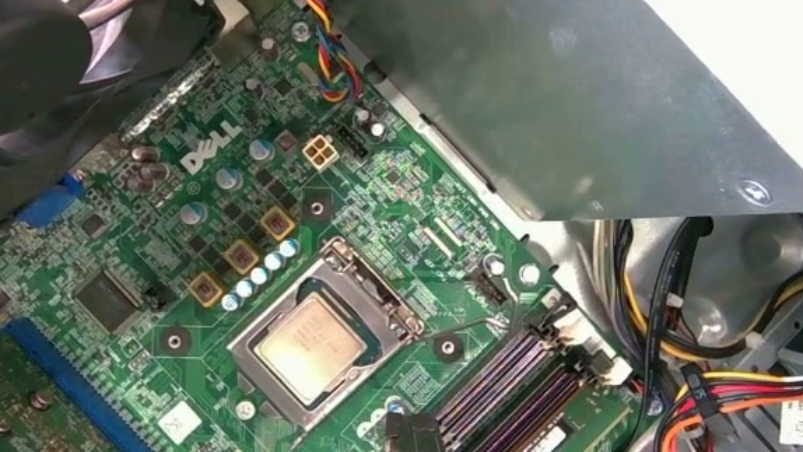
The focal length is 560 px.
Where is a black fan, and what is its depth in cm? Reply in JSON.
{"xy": [34, 74], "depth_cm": 12.0}
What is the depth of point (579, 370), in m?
0.21
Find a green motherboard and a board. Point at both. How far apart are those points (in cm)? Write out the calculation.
Green motherboard: pixel (270, 276), depth ≈ 21.4 cm
Board: pixel (395, 200), depth ≈ 22.1 cm
Gap in the image plane ≈ 5.7 cm
Depth gap = 22.1 - 21.4 = 0.7 cm
Distance = √(gap in the image plane² + depth gap²) = √(5.7² + 0.7²) = 5.7 cm
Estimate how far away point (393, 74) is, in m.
0.22
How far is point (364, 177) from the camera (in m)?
0.22
